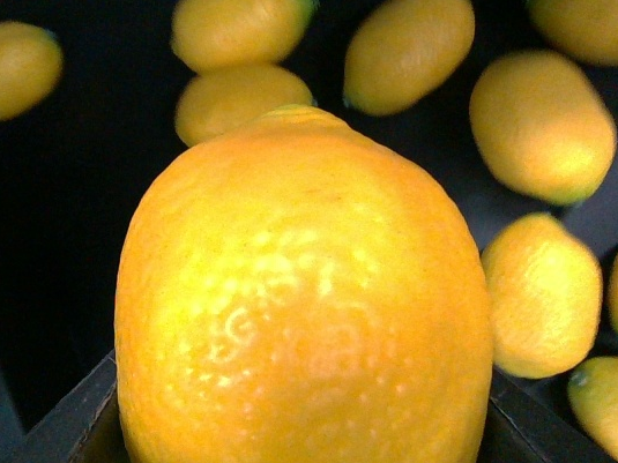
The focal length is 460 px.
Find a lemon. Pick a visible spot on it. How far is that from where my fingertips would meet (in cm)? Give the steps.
Where the fingertips would meet: pixel (289, 347), depth ≈ 10.0 cm
Lemon: pixel (306, 321), depth ≈ 5.9 cm
Ahead = object depth - fingertip depth = 5.9 - 10.0 = -4.1 cm
Right of the fingertips ≈ -0.1 cm
Down from the fingertips ≈ -1.3 cm
Total distance = √(ahead² + right² + down²) = √((-4.1)² + (-0.1)² + (-1.3)²) = 4.3 cm
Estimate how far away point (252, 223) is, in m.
0.063
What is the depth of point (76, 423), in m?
0.068
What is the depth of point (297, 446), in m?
0.061
